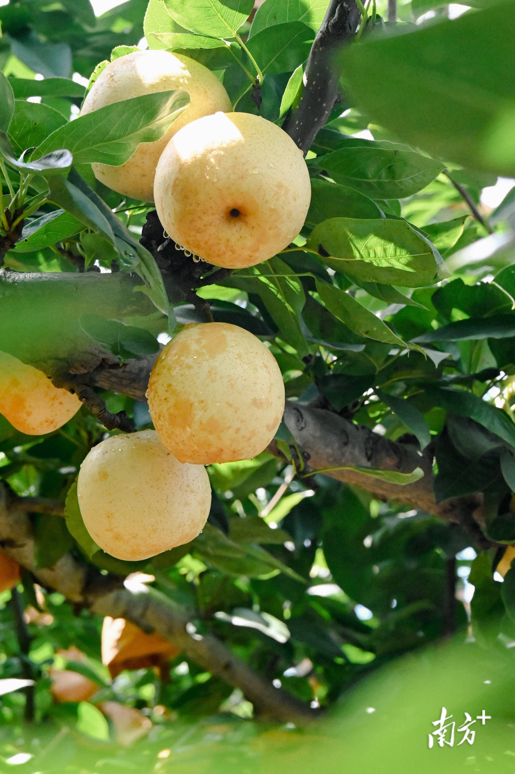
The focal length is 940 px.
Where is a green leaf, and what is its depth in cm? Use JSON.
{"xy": [130, 251], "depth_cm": 45.7}
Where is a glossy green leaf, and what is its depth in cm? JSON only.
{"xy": [118, 128], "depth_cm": 47.2}
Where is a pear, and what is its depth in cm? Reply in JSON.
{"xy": [232, 190], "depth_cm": 47.0}
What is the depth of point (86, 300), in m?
0.512
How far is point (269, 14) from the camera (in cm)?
60.6
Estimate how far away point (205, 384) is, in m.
0.490
